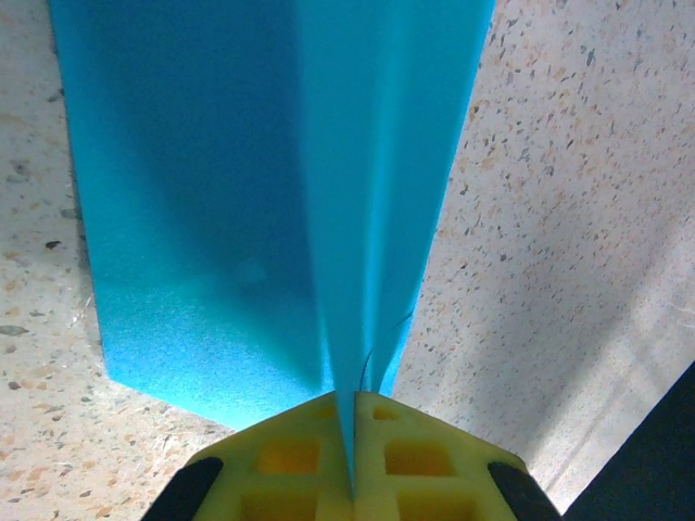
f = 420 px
[request] Distance between the speckled desk at (565, 216) and the spot at pixel (581, 27) please
Answer in centimetres.
[reply] around 7.6 cm
[request] Distance between the spot at pixel (592, 244) and the cyan-blue paper at (217, 216) please
Answer in centimetres.
[reply] around 19.0 cm
[request] Distance between the spot at pixel (122, 495) and the spot at pixel (123, 187) please
Answer in centimetres.
[reply] around 9.5 cm
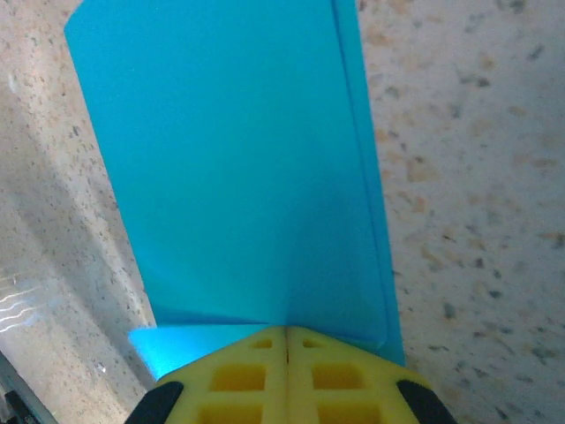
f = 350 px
[request] Distance between the spot at pixel (397, 130) and the paper at (238, 177) please
Answer in centimetres.
[reply] around 4.4 cm
[request] Distance between the spot at pixel (420, 374) and the spot at pixel (115, 301) please
Answer in centimetres.
[reply] around 14.3 cm
[request] Distance between the spot at pixel (255, 232) and the spot at pixel (208, 119) please
Answer in centimetres.
[reply] around 3.3 cm
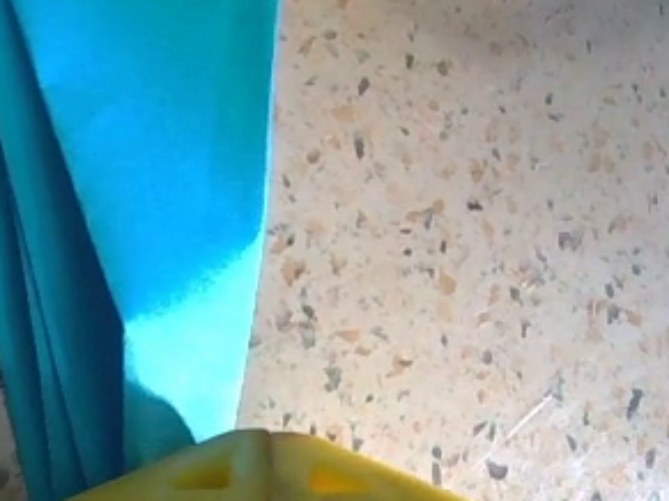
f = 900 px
[request] Distance between the spot at pixel (488, 191) and the paper plane at (141, 21) please
Answer in centimetres.
[reply] around 5.9 cm
[request] Distance between the spot at pixel (667, 12) and the spot at pixel (316, 242) please
Answer in centimetres.
[reply] around 9.8 cm
[request] Distance between the spot at pixel (171, 90) and the spot at pixel (194, 488) please
Answer in centimetres.
[reply] around 4.2 cm
